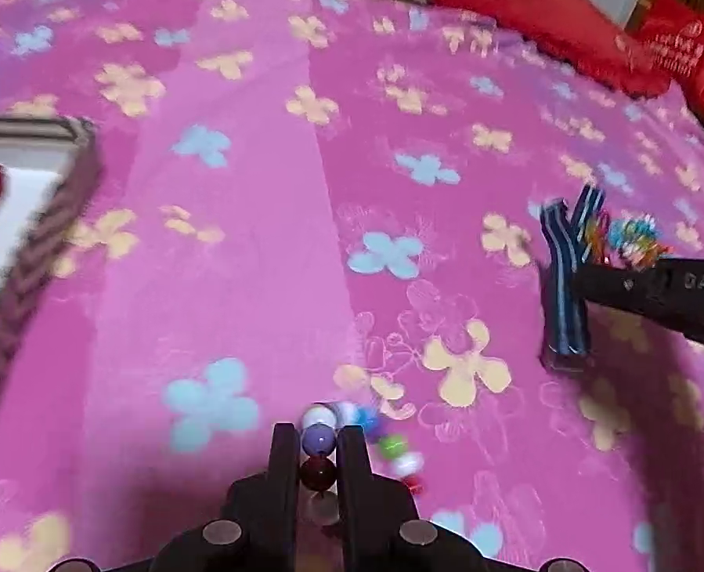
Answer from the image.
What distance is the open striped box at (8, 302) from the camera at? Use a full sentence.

The open striped box at (8, 302) lies at roughly 0.152 meters from the camera.

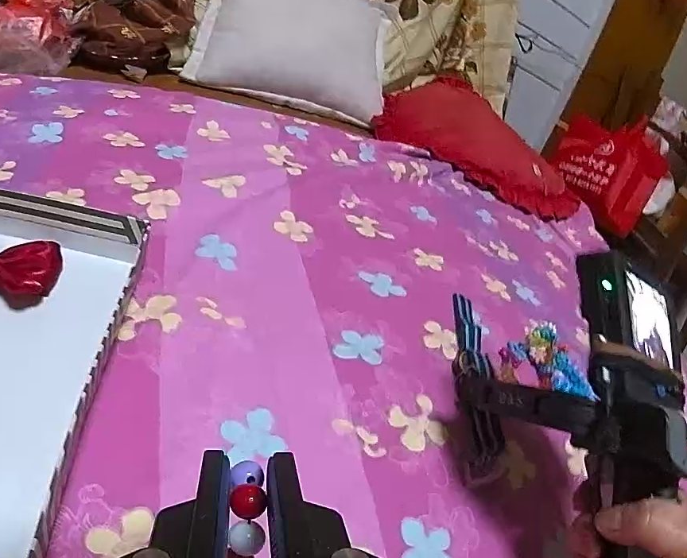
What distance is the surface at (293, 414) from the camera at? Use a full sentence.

The surface at (293, 414) lies at roughly 0.276 meters from the camera.

